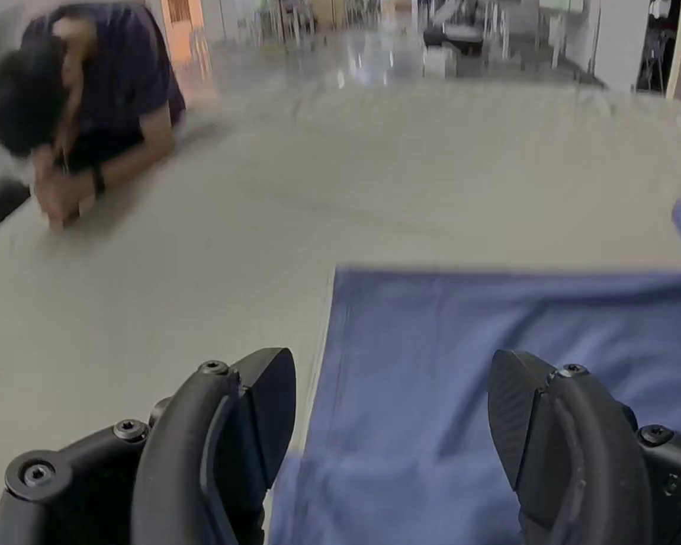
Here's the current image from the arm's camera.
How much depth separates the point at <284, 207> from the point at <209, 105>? about 45.5 cm
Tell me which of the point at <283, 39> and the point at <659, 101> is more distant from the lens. the point at <283, 39>
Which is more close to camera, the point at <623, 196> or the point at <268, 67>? the point at <623, 196>
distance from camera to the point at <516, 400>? about 8.8 cm
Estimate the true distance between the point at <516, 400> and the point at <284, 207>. about 42.1 cm
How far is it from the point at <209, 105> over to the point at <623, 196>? about 109.0 cm
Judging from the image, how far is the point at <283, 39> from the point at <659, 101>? about 587.2 cm
